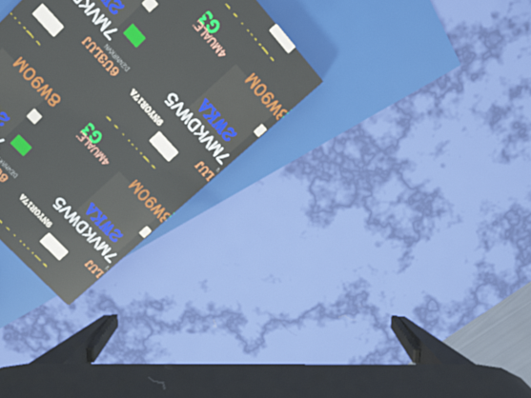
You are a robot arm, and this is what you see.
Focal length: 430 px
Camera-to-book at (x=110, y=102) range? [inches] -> ~9.5 in
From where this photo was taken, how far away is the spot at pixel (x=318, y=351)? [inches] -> ~11.4 in
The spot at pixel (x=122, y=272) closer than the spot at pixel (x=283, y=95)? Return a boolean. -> false
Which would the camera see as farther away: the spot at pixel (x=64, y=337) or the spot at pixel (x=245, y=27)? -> the spot at pixel (x=64, y=337)
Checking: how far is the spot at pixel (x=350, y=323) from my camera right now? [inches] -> ~11.2 in
